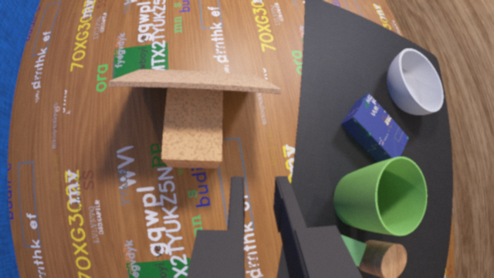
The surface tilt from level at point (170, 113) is 0°.
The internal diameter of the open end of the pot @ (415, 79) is 11.7 cm.
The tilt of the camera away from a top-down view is 18°.
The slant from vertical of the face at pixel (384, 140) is 89°.
